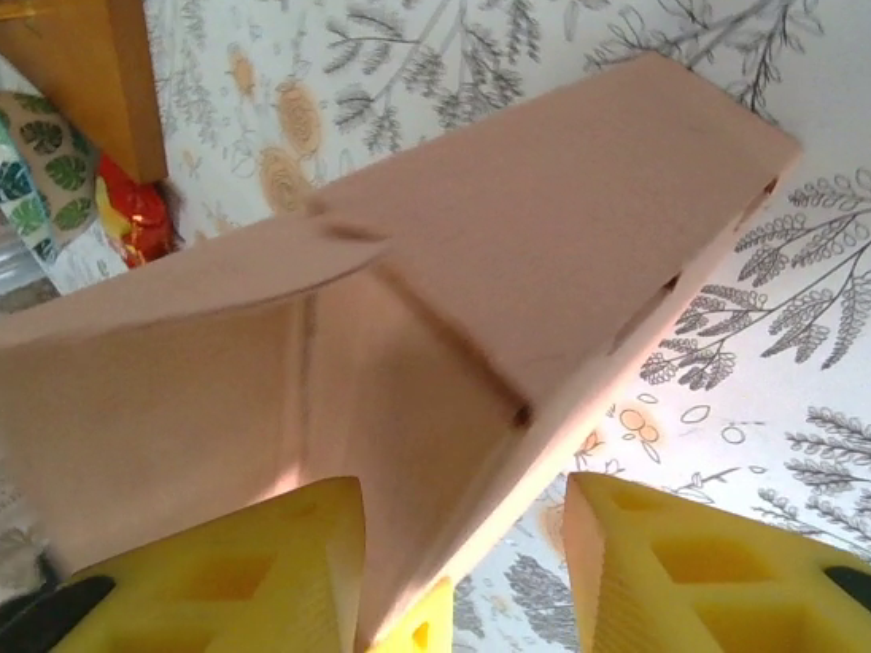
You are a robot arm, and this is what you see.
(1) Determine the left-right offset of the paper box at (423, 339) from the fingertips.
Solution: 0.5 cm to the left
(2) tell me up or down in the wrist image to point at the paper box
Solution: up
